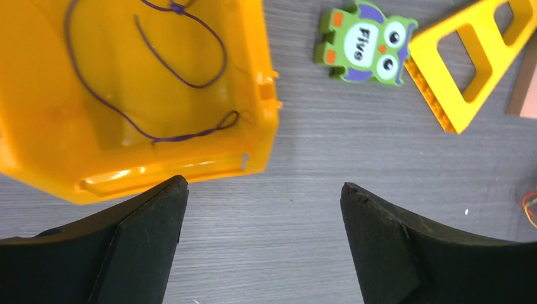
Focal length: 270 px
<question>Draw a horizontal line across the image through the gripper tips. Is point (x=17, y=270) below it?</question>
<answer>Yes.</answer>
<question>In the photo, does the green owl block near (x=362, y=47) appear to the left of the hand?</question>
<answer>no</answer>
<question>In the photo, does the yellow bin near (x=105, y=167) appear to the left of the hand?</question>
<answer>yes</answer>
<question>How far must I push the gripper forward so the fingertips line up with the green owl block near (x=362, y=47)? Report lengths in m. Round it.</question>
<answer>Close to 0.10 meters.</answer>
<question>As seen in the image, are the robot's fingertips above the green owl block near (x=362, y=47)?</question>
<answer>No.</answer>
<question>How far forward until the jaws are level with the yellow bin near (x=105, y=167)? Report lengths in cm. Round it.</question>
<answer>It's 2 centimeters.</answer>
